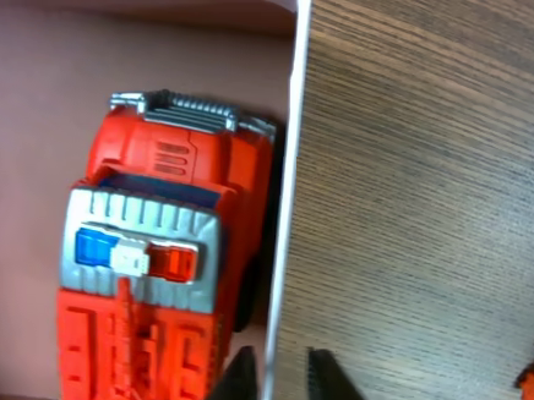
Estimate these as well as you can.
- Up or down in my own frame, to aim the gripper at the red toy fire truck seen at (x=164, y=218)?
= up
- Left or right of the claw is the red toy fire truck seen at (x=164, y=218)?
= left
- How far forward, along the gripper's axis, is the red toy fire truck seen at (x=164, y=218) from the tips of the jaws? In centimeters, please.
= 2.0
